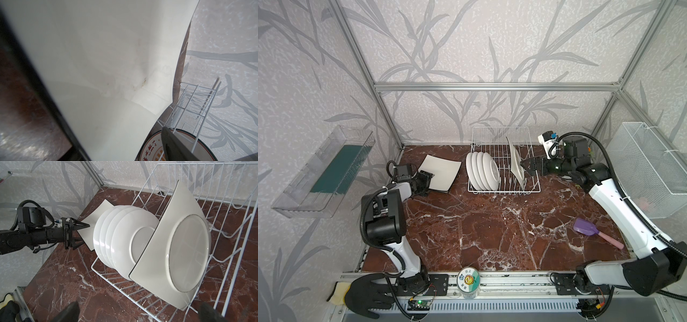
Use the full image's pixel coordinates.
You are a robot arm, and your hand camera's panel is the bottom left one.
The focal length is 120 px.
The camera depth at the spot at (x=60, y=239) is 48.6 centimeters.
The range from the camera to the cream square plate located at (x=157, y=261) is 20.9 centimeters.
As for the spot at (x=215, y=318) and the spot at (x=113, y=223), the farther away is the spot at (x=113, y=223).
Taking the spot at (x=218, y=206) as the reference, the spot at (x=106, y=172) is farther away by 31.6 centimeters.
The estimated depth of the spot at (x=234, y=224) from the camera is 36.0 centimeters.
From the viewpoint of this photo, the spot at (x=89, y=262) is 54.9 centimeters away.
